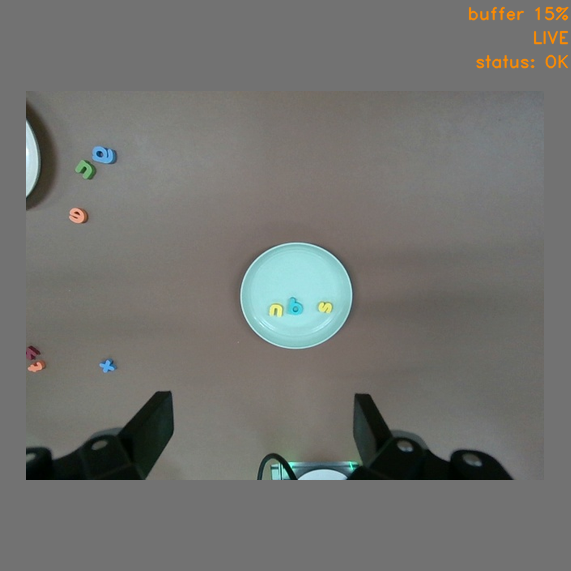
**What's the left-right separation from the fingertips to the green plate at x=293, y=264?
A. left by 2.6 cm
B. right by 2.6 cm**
B

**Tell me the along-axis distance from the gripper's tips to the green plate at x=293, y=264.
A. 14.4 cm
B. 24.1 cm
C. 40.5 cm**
C

